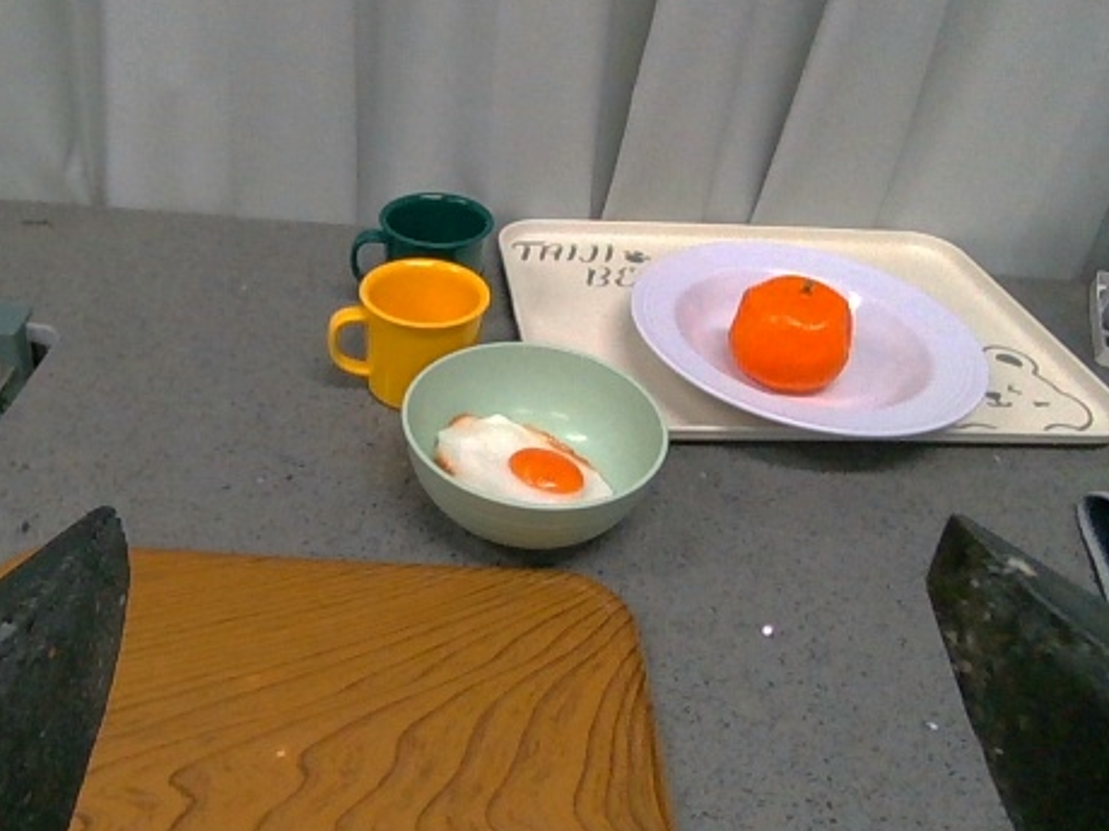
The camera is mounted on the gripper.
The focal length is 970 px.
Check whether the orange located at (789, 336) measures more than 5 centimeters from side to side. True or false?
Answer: True
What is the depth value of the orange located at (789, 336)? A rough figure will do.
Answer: 58 centimeters
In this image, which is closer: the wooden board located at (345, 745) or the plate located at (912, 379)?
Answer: The wooden board
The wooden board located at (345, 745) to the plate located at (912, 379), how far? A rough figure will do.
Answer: 45 centimeters
